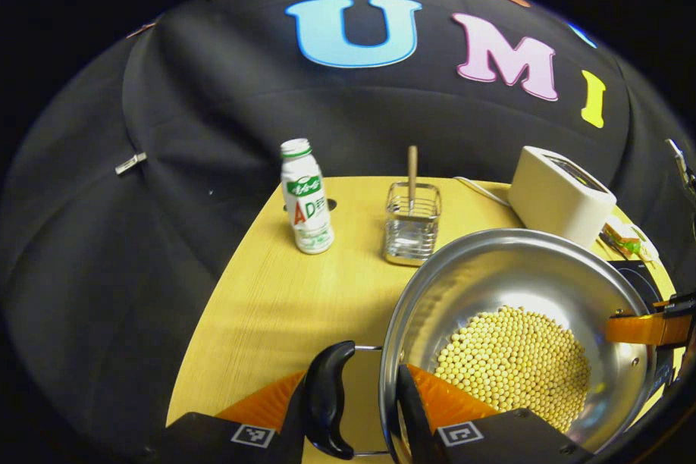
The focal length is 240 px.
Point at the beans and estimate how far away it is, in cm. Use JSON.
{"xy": [515, 365], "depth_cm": 16.3}
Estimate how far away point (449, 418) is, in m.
0.07
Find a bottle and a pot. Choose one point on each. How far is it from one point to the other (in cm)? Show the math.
Bottle: pixel (306, 198), depth ≈ 32.4 cm
Pot: pixel (515, 315), depth ≈ 20.2 cm
Gap across the image ≈ 28.2 cm
Depth gap = 32.4 - 20.2 = 12.2 cm
Straight-line distance = sqrt(gap across the image^2 + depth gap^2) = sqrt(28.2^2 + 12.2^2) = 30.7 cm
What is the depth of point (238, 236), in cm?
75.0
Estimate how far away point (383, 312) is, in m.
0.30
